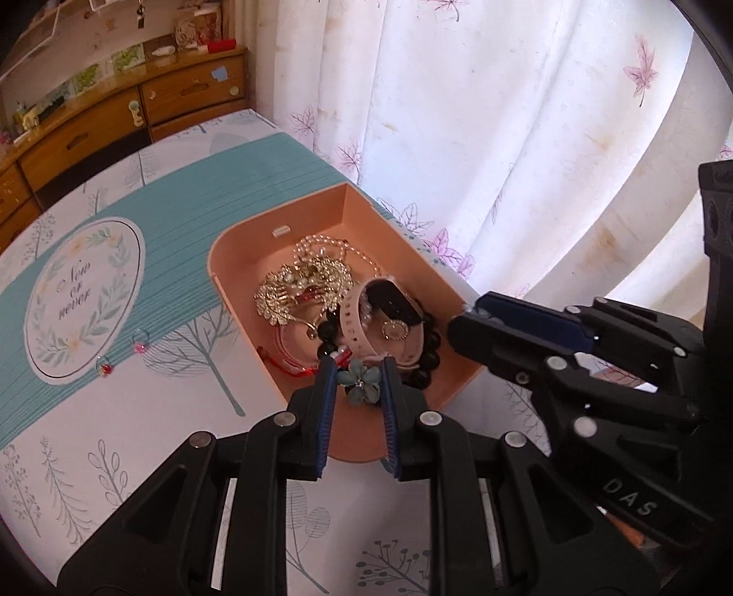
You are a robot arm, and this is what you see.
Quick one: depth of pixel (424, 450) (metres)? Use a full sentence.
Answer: Relative to the camera, pixel (424, 450) sits at a depth of 0.068 m.
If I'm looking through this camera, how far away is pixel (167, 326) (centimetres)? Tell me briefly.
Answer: The distance between the lens and pixel (167, 326) is 18.0 cm.
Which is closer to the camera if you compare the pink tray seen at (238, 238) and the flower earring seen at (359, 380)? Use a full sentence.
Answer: Between the pink tray seen at (238, 238) and the flower earring seen at (359, 380), the lens is nearest to the flower earring.
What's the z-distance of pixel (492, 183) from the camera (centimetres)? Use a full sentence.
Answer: The estimated depth of pixel (492, 183) from the camera is 31.7 cm.
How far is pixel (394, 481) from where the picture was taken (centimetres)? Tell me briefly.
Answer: Pixel (394, 481) sits 14.8 cm from the camera.
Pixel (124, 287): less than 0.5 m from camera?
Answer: Yes
